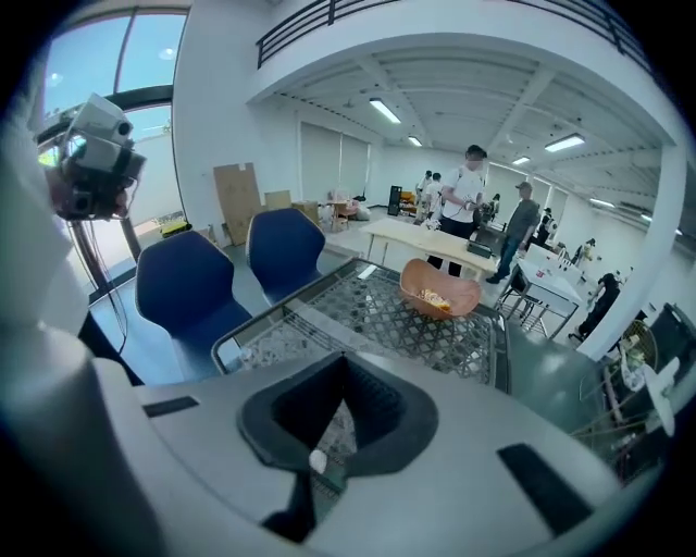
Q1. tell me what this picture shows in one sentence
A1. a fisheye view from a gripper over a patterned glass table with a brownish-orange bowl on it, with blue chairs beside it and people standing around tables in a big white room behind.

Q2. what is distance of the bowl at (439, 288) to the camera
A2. Approx. 0.48 m

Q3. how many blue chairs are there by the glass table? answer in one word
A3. two

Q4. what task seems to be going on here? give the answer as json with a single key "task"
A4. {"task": "using a gripper to handle something at a table, possibly the bowl or what's in it"}

